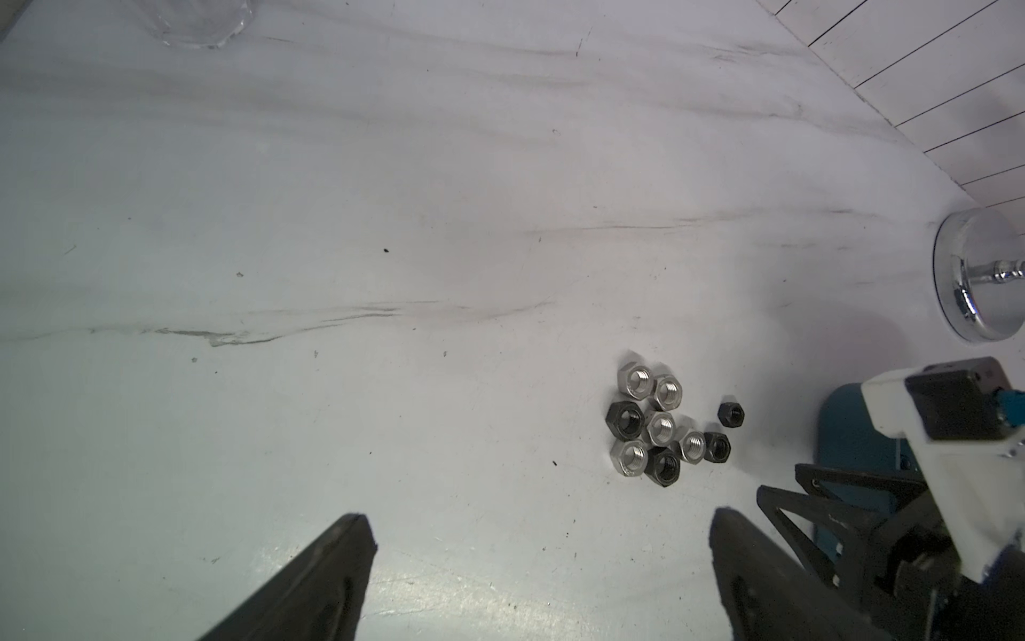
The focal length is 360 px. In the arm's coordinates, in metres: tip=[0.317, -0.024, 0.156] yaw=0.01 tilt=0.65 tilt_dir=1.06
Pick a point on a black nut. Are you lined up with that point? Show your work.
Black nut: pixel (624, 419)
Where the gripper would land, going straight down: (448, 428)
Offset right in the picture ≈ 0.127 m
Offset up in the picture ≈ -0.002 m
Picture right, in the arm's axes = (cos(yaw), sin(yaw)) = (cos(0.01), sin(0.01)) = (1.000, 0.010)
Picture up, in the arm's axes = (-sin(yaw), cos(yaw)) = (-0.010, 1.000)
Move = offset right × picture right + offset up × picture up = 0.127 × (1.000, 0.010) + (-0.002) × (-0.010, 1.000) = (0.127, -0.001) m
New position = tip + move = (0.317, -0.024) + (0.127, -0.001) = (0.444, -0.025) m
Distance to move = √(0.127² + (-0.001)²) = 0.127 m
Lined up (within 0.02 m)? 0.127 ≥ 0.02, so no
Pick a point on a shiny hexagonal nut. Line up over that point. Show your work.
Shiny hexagonal nut: pixel (635, 381)
Where the gripper would land, going straight down: (448, 428)
Offset right in the picture ≈ 0.137 m
Offset up in the picture ≈ 0.024 m
Picture right, in the arm's axes = (cos(yaw), sin(yaw)) = (cos(0.01), sin(0.01)) = (1.000, 0.010)
Picture up, in the arm's axes = (-sin(yaw), cos(yaw)) = (-0.010, 1.000)
Move = offset right × picture right + offset up × picture up = 0.137 × (1.000, 0.010) + 0.024 × (-0.010, 1.000) = (0.137, 0.025) m
New position = tip + move = (0.317, -0.024) + (0.137, 0.025) = (0.454, 0.001) m
Distance to move = √(0.137² + 0.025²) = 0.139 m
Lined up to begin with (within 0.02 m)? 0.139 ≥ 0.02, so no
